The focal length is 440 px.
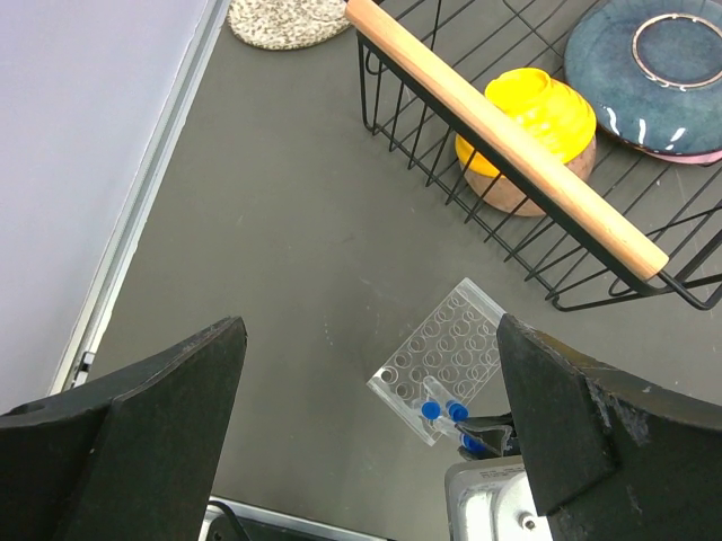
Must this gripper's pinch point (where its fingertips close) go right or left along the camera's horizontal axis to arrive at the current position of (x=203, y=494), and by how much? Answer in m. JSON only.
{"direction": "left", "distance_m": 0.044}

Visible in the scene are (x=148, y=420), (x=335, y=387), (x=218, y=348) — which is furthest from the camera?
(x=335, y=387)

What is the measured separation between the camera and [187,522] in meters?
0.105

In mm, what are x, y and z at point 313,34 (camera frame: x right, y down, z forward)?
(-61, -269, 497)

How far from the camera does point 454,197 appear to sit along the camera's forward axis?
437 millimetres

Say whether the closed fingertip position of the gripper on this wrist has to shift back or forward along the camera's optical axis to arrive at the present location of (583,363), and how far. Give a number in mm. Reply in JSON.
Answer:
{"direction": "back", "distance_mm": 50}

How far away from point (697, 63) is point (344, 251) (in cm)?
39.8

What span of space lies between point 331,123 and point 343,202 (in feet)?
0.306

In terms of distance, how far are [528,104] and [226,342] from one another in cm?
34.4

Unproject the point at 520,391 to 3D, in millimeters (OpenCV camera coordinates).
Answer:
(44, 34, 126)

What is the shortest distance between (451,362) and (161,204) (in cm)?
32.9

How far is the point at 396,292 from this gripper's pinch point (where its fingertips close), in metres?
0.285

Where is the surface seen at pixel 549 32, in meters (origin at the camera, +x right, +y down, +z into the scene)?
(0.210, -0.274, 0.499)

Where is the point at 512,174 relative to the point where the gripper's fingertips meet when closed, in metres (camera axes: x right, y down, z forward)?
(0.097, -0.084, 0.145)

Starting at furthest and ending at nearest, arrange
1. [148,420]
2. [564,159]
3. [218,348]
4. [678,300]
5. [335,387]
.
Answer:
[678,300], [335,387], [564,159], [218,348], [148,420]

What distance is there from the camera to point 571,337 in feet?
1.401

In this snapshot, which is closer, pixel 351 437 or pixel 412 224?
pixel 351 437

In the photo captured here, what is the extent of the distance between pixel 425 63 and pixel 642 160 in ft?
1.102

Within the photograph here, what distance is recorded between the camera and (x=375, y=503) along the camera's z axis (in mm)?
385

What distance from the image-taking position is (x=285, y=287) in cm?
43.1

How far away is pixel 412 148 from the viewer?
0.466 m

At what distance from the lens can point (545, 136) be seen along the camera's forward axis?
0.373m

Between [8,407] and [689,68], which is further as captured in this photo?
[689,68]

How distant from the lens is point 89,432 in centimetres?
6.9

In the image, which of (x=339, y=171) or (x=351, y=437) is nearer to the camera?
(x=351, y=437)

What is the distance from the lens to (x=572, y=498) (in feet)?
0.304

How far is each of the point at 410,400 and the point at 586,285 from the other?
21.4cm
